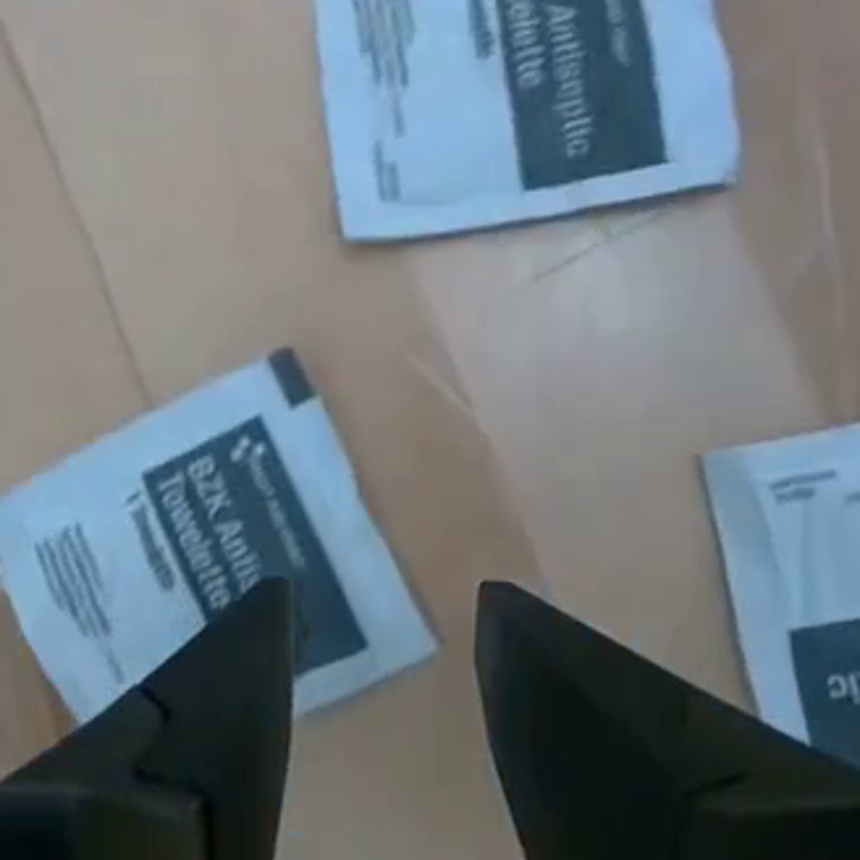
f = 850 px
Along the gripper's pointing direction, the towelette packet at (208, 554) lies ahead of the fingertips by 0.017 m.
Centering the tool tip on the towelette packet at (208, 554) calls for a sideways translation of 0.026 m to the left.
